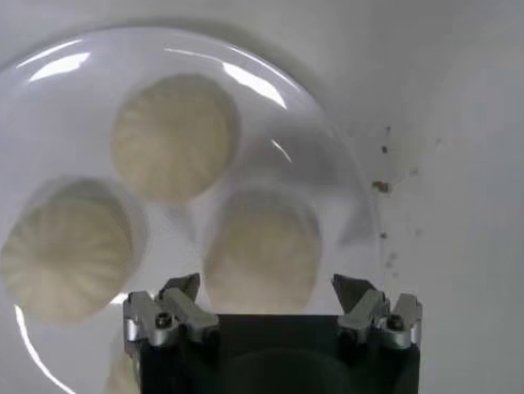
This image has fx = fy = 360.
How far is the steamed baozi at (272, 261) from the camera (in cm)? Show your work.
Actual size ≈ 8.5 cm
Opposite edges: (204, 261), (319, 261)
Size in the image = 319 - 204 = 115 px
Depth = focal length · actual size / size in the image = 360 · 8.5 / 115 = 26.6 cm
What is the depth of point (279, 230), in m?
0.262
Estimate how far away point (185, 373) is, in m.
0.128
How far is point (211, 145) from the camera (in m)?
0.257
